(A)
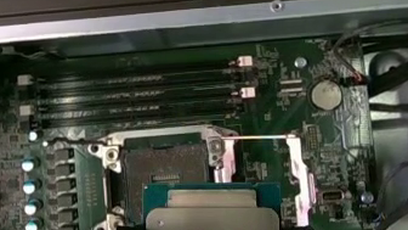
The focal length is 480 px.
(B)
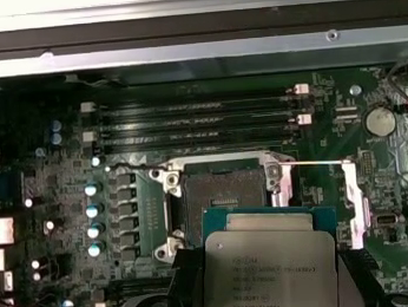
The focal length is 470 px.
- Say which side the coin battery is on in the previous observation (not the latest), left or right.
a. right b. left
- a
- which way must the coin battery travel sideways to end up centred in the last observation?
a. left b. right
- a
